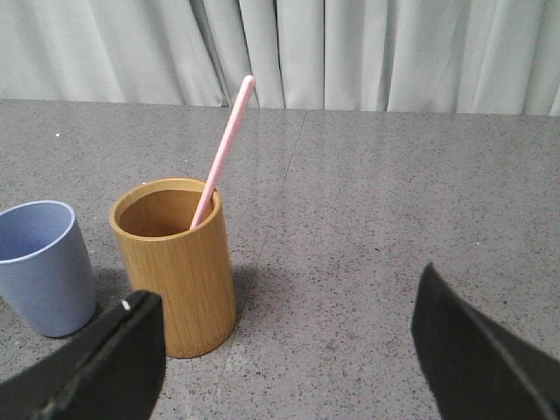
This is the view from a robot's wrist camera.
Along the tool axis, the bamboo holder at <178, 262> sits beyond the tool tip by 17.2 centimetres.
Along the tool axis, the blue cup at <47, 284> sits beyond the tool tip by 19.9 centimetres.
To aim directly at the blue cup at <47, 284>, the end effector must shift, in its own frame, down.
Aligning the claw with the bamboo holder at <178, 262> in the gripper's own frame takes 7.5 centimetres to the left and 7.8 centimetres down.
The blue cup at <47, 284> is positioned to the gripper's left.
